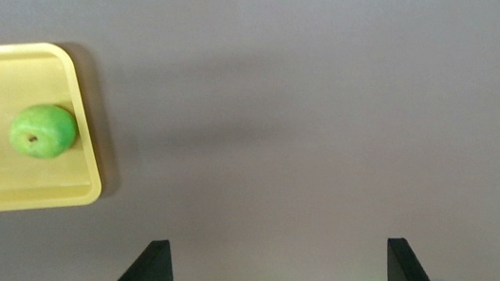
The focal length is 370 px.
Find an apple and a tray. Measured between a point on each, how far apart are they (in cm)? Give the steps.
Apple: pixel (43, 132), depth ≈ 52.1 cm
Tray: pixel (83, 174), depth ≈ 61.2 cm
Difference across the image ≈ 7.5 cm
Depth difference = 61.2 - 52.1 = 9.1 cm
Distance = √(difference across the image² + depth difference²) = √(7.5² + 9.1²) = 11.8 cm
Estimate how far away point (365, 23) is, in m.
0.565
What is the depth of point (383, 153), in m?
0.628
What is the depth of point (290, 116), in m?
0.603
